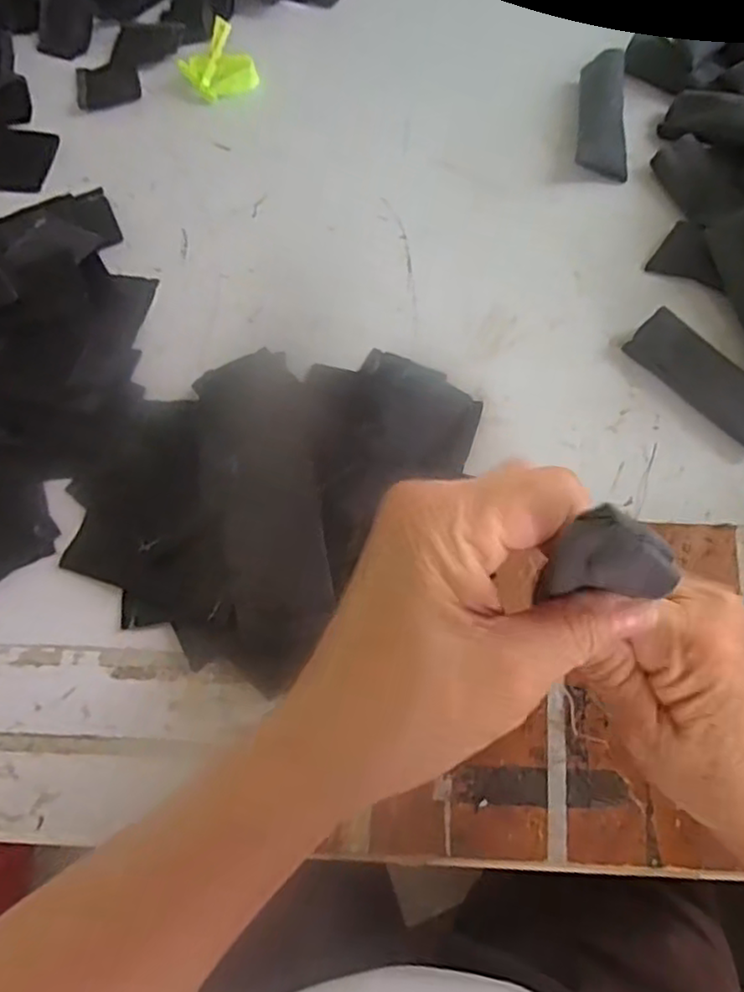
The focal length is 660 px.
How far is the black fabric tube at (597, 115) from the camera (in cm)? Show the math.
Edges: (610, 48), (612, 181)
Physical size: about 10.0 cm
Size in the image = sqrt((612 - 610)^2 + (181 - 48)^2) = 133 px
Depth = focal length * physical size / size in the image = 660 * 10.0 / 133 = 49.6 cm
